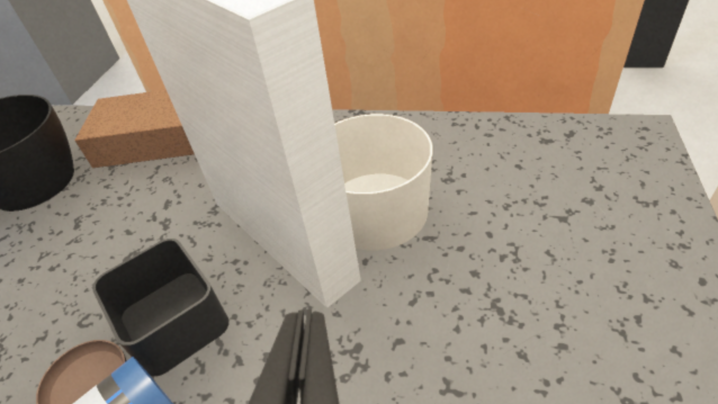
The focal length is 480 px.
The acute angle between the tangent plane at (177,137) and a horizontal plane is 90 degrees.
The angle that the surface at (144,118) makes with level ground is 0 degrees.
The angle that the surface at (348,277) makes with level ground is 90 degrees.
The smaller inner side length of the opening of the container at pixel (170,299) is 65 millimetres.
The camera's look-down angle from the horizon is 44 degrees.
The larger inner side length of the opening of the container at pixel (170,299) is 73 millimetres.
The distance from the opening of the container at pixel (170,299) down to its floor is 43 millimetres.
